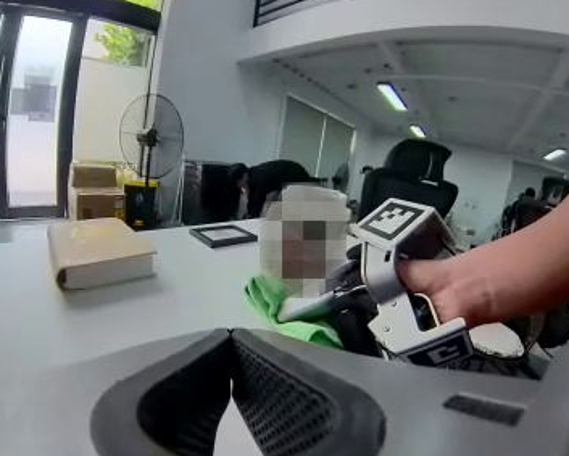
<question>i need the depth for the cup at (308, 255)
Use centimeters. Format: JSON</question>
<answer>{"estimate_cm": 28.7}</answer>
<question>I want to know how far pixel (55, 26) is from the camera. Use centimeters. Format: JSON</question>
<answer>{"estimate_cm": 135.3}</answer>
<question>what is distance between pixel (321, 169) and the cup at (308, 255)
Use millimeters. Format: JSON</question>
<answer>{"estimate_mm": 5596}</answer>
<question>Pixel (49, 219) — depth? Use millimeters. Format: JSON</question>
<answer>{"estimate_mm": 1968}</answer>
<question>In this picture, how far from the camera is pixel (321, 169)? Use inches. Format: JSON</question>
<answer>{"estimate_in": 222.3}</answer>
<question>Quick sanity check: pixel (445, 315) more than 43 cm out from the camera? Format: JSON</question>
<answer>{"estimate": false}</answer>
